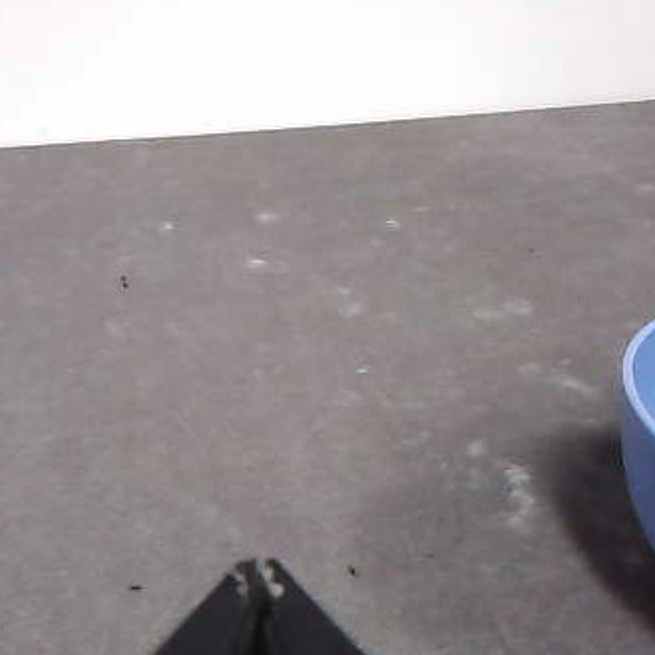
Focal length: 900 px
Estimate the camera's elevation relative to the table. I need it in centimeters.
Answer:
21.6 cm.
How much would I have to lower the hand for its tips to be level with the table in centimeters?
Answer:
12.2 cm.
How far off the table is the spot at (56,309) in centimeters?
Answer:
0.0 cm.
